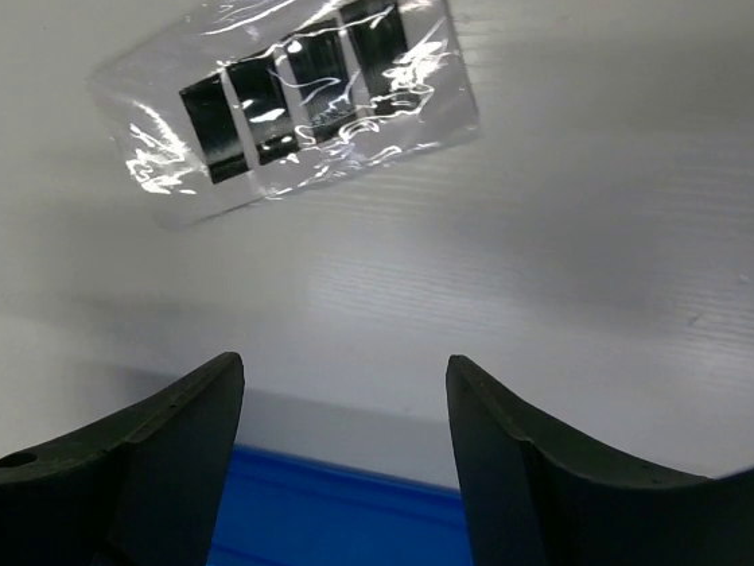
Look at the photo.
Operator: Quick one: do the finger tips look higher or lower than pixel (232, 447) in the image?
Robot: higher
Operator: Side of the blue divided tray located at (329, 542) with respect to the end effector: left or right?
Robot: left
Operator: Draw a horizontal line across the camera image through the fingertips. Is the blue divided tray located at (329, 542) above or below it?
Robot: below
